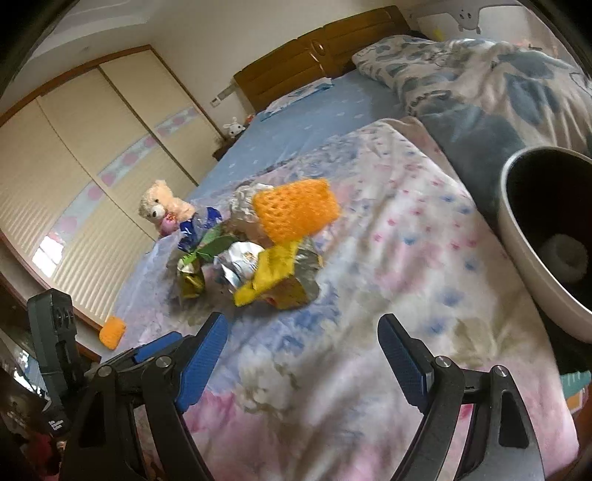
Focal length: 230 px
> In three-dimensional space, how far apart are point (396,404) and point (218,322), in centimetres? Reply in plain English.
Between point (396,404) and point (218,322), the distance is 10.8 cm.
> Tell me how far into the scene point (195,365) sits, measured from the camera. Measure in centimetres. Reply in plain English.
Seen from the camera, point (195,365) lies at a depth of 7.2 cm.
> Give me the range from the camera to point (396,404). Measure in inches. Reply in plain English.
Point (396,404) appears at a camera distance of 4.0 in.
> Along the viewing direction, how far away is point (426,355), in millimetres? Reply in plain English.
The range from the camera to point (426,355) is 72 mm.
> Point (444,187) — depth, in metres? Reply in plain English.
The camera is separated from point (444,187) by 0.184 m.
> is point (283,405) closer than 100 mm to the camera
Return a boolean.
False
